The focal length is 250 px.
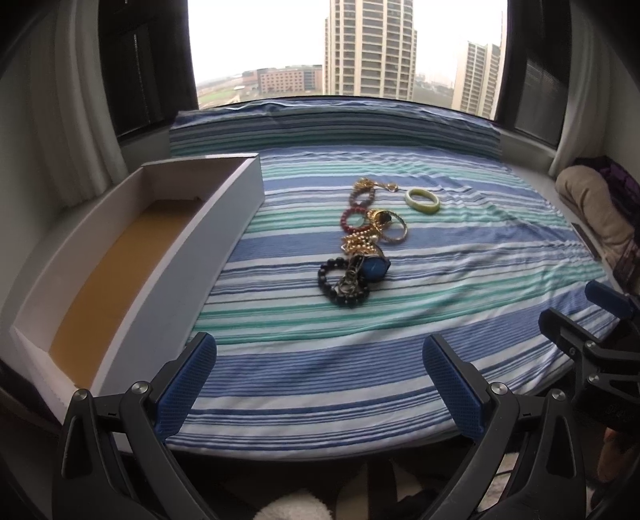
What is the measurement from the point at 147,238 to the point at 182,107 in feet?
1.98

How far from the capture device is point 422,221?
16.85 inches

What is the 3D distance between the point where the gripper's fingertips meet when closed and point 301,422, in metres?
0.14

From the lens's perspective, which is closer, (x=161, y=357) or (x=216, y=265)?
(x=161, y=357)

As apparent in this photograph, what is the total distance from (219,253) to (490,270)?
430 millimetres

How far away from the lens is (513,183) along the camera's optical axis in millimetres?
590

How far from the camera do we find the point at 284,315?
0.30 meters

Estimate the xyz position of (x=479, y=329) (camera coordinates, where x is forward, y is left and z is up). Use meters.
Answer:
(0.272, -0.217, -0.086)

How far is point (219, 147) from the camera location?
65.6 centimetres

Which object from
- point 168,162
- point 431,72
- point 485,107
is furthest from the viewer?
point 485,107

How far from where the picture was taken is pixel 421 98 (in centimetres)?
74.0

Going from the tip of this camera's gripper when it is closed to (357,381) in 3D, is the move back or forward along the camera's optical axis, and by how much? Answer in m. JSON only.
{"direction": "forward", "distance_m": 0.109}

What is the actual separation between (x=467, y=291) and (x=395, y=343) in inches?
5.84

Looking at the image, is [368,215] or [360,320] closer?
[360,320]

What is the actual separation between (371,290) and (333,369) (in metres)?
0.12

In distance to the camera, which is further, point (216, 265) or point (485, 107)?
point (485, 107)

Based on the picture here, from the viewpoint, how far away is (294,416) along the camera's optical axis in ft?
0.70

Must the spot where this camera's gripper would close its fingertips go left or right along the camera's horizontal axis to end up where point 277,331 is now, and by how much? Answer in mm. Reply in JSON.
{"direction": "left", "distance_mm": 48}

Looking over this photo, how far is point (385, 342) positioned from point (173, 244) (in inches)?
10.54

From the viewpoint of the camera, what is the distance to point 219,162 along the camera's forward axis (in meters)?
0.41

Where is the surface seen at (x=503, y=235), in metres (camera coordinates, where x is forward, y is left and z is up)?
(0.403, -0.385, 0.061)

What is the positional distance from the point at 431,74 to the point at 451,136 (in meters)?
0.29

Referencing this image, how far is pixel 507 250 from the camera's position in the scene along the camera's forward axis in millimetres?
373

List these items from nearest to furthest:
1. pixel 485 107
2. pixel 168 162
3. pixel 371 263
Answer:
pixel 371 263 → pixel 168 162 → pixel 485 107

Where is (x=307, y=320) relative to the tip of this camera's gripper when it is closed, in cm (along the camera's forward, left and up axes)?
(16.2, 1.2, -3.2)

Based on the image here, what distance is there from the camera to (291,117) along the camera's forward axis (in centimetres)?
63.8

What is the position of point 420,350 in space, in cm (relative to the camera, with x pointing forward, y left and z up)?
(26.0, -12.1, -10.0)
